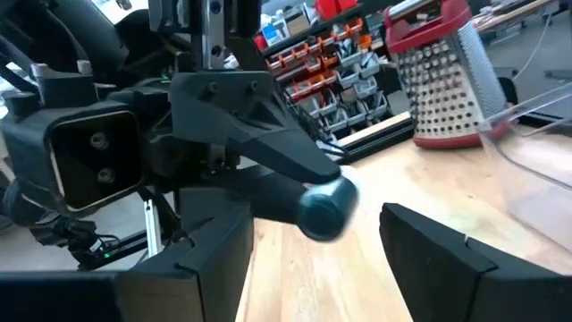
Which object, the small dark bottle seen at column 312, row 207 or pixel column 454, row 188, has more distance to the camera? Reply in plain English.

The more distant is pixel column 454, row 188.

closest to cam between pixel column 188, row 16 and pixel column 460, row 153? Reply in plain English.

Should be pixel column 188, row 16.

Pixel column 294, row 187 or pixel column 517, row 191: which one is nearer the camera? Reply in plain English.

Pixel column 294, row 187 is closer to the camera.

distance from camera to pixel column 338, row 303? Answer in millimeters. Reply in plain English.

Somewhere near 317mm.

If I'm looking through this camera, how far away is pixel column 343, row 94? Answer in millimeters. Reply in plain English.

Close to 2205mm.

